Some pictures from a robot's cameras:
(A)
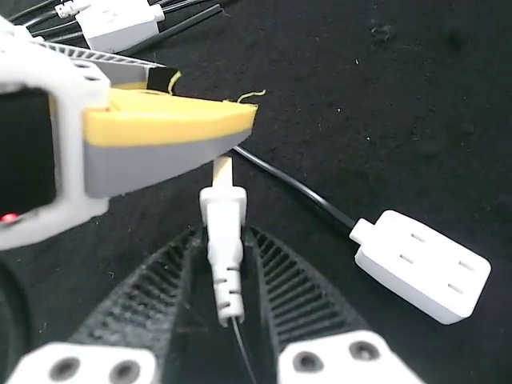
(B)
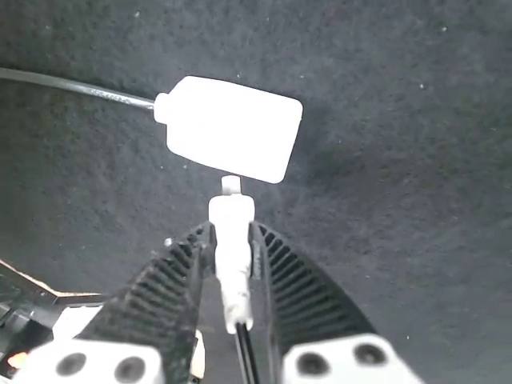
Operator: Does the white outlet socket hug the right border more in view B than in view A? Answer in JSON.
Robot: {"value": "no"}
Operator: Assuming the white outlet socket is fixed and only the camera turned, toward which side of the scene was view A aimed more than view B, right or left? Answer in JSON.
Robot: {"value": "left"}
